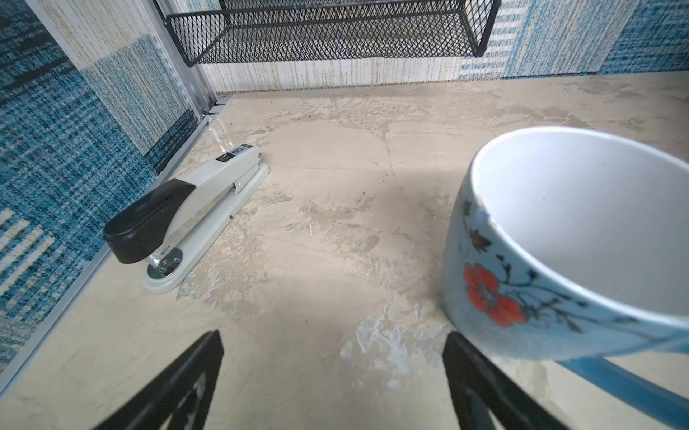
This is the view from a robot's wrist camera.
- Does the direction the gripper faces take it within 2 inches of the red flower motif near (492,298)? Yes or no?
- no
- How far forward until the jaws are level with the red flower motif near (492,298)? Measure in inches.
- 0.3 inches
